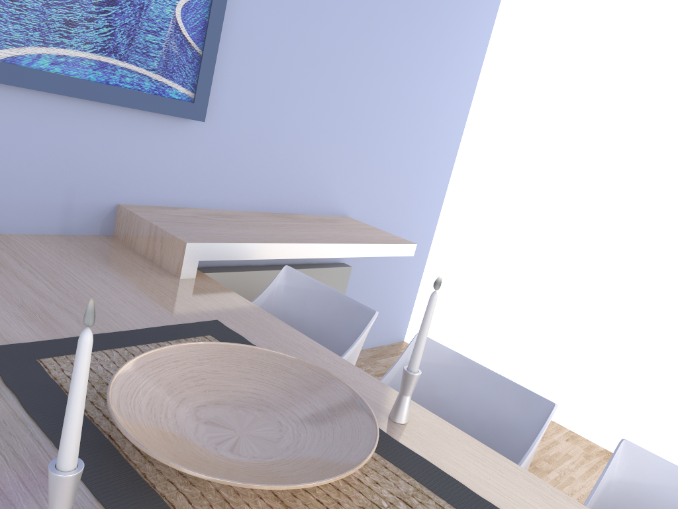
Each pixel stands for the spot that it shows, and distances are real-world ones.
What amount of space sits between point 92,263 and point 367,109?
5.35 feet

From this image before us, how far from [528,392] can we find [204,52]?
5.18ft

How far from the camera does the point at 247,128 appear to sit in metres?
2.46

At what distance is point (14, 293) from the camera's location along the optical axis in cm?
148

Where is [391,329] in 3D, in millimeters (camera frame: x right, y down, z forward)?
(341, 487, 3809)

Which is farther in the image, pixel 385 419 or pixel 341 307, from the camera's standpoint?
pixel 341 307

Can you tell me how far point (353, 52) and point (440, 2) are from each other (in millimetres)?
688

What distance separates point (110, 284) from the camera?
1.70 metres

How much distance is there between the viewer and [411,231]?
360 centimetres

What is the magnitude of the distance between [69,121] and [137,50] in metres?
0.32

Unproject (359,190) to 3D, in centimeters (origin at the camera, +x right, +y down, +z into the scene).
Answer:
(11, -34, 312)

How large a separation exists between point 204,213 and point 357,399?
1359 millimetres

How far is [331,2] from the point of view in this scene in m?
2.56

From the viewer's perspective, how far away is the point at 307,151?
2.75 m

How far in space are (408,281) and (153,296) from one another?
90.4 inches

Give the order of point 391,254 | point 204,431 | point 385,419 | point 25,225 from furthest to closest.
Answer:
1. point 391,254
2. point 25,225
3. point 385,419
4. point 204,431

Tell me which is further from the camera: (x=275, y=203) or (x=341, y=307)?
(x=275, y=203)

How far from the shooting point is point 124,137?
2.09m

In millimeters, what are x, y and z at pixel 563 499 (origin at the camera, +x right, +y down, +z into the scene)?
(449, 488, 1172)

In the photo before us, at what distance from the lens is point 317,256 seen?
2338mm

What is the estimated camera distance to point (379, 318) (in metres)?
3.66

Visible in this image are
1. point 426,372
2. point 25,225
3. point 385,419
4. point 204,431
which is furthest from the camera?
point 25,225
